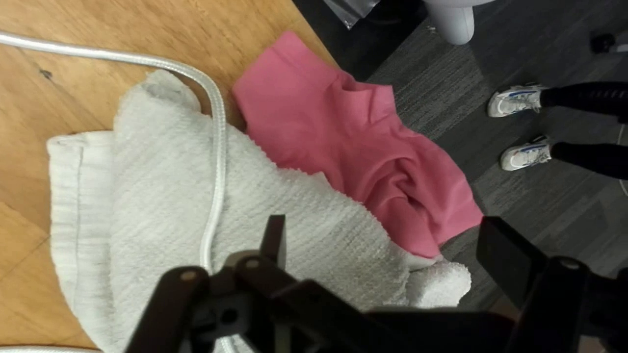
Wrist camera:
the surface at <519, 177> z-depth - 1465 mm.
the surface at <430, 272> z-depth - 229 mm.
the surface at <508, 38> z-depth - 1275 mm.
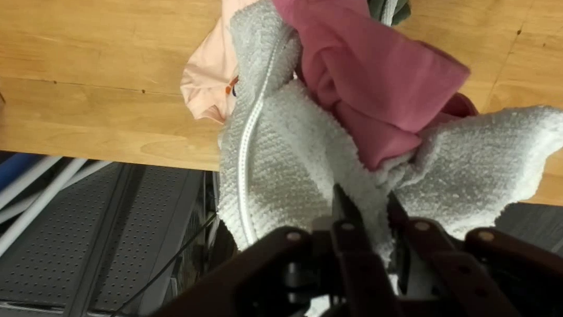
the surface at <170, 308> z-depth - 90 mm.
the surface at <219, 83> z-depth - 530 mm.
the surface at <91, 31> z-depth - 543 mm.
